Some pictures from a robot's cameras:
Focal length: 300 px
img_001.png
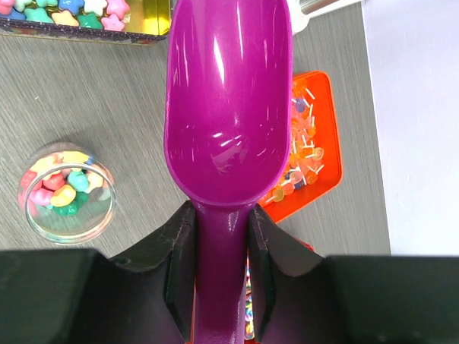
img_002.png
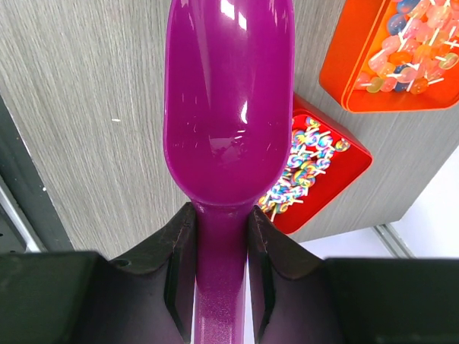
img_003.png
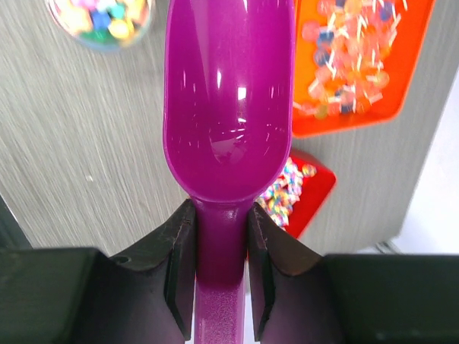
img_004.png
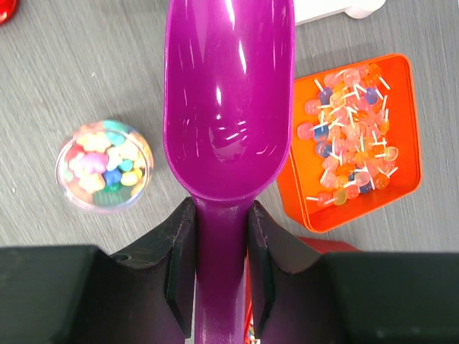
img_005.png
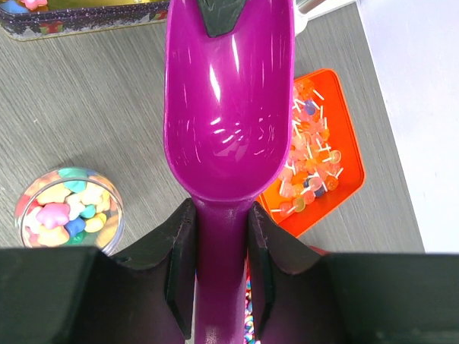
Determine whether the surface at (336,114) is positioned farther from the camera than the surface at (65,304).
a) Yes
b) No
a
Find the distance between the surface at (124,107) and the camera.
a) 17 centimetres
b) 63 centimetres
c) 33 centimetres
c
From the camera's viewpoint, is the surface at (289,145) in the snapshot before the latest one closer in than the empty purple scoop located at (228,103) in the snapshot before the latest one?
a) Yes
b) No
a
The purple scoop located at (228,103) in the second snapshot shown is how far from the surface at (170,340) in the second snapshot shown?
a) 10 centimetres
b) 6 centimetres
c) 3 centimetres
a
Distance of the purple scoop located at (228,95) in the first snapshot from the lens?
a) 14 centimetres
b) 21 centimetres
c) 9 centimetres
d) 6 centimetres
a
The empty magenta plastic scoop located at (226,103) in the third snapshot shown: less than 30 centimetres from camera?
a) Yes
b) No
a
